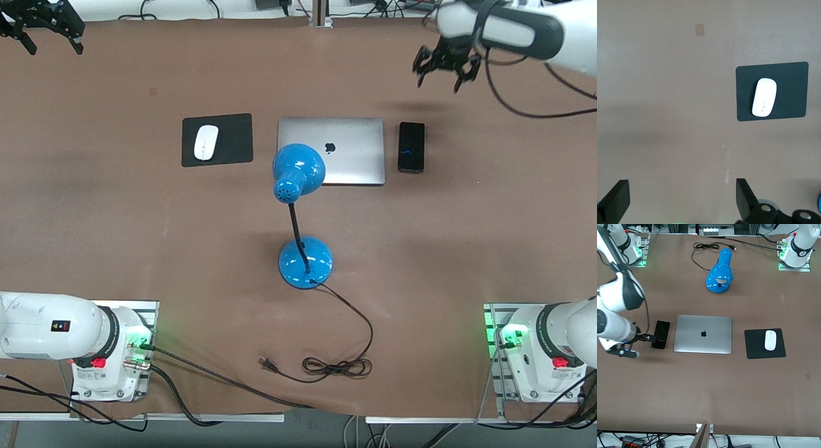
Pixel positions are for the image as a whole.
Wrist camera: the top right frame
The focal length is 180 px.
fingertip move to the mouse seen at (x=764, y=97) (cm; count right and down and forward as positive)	(20.7, -7.9, 35.9)
